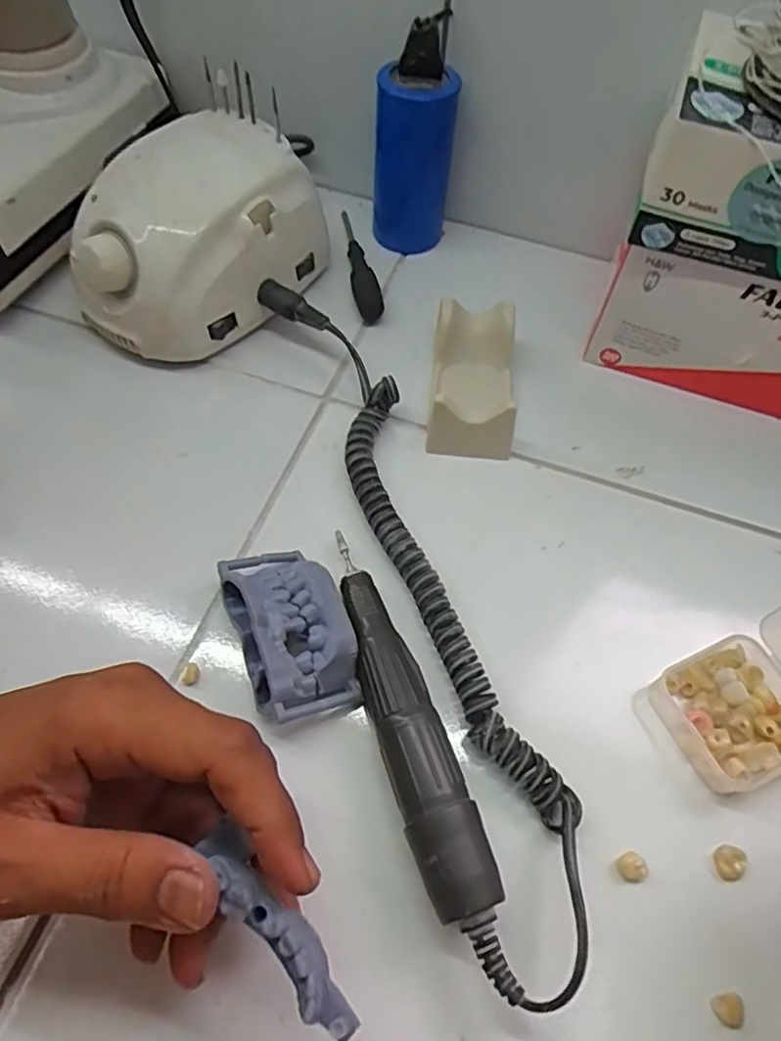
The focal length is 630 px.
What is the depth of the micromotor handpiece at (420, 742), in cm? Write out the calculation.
Opposite edges: (341, 533), (492, 981)
True span ≈ 19.7 cm
Span in pixels = √((492 − 341)² + (981 − 533)²) = 473 px
Distance from the camera = focal length × true span ÷ span in pixels = 630 × 19.7 ÷ 473 = 26.2 cm
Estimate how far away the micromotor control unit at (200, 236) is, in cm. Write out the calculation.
Opposite edges: (71, 245), (330, 245)
True span ≈ 15.3 cm
Span in pixels = 330 − 71 = 259 px
Distance from the camera = focal length × true span ÷ span in pixels = 630 × 15.3 ÷ 259 = 37.2 cm
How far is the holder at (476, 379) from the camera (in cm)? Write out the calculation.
Opposite edges: (498, 303), (487, 459)
True span ≈ 9.0 cm
Span in pixels = √((498 − 487)² + (459 − 303)²) = 156 px
Distance from the camera = focal length × true span ÷ span in pixels = 630 × 9.0 ÷ 156 = 36.3 cm
